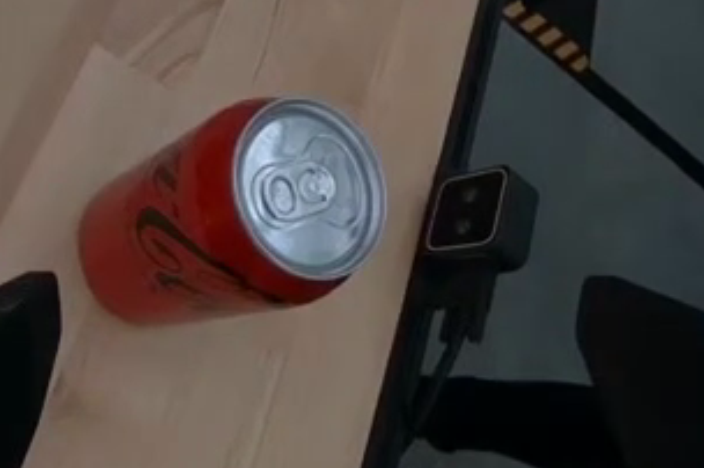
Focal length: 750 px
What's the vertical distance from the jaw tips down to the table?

The tips are 8.2 inches up.

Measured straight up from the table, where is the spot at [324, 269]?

It's 4.9 inches up.

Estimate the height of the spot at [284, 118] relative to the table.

Its height is 4.8 inches.

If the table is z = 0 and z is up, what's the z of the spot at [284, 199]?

It's 4.8 inches up.

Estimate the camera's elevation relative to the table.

It's 11.7 inches up.

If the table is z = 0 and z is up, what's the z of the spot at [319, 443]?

Its height is 0.0 inches.

